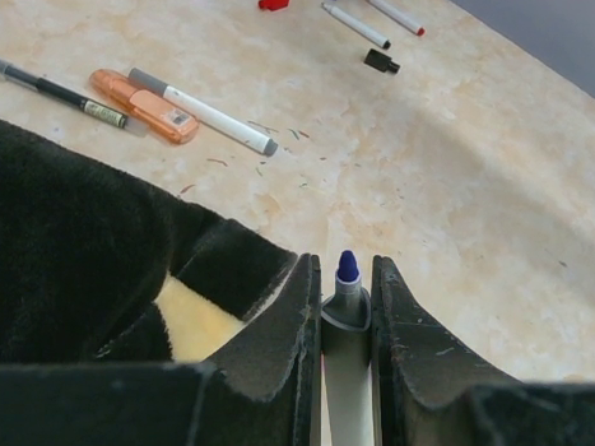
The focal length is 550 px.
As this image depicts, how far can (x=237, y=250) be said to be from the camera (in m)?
0.30

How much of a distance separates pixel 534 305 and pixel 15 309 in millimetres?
338

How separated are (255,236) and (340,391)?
187 millimetres

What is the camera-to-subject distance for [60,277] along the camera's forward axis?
18.6cm

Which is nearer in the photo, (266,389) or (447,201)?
(266,389)

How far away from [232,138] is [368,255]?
0.438 ft

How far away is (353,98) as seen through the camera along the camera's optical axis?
1.589 feet

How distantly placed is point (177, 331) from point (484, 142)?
13.73 inches

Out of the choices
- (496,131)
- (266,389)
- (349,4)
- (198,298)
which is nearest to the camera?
(266,389)

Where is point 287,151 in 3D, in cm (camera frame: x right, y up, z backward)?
(-0.7, 5.5, -42.1)

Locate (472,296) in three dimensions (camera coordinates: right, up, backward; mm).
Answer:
(123, -52, -380)

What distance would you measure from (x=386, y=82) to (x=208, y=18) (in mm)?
173

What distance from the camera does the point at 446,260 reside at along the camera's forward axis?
0.40 m

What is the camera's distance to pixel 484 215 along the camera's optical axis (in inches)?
17.07

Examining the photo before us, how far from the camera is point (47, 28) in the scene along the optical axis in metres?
0.44

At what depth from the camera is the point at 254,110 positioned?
1.446 ft

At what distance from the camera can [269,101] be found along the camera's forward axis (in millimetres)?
451

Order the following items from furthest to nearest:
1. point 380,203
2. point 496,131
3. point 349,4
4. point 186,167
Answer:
point 349,4, point 496,131, point 380,203, point 186,167

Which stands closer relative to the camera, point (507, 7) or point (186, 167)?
point (186, 167)

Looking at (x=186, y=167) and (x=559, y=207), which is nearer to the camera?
(x=186, y=167)

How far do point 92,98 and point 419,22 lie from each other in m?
0.37

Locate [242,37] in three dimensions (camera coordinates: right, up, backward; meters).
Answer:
(-0.049, 0.167, -0.497)

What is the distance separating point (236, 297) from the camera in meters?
0.29
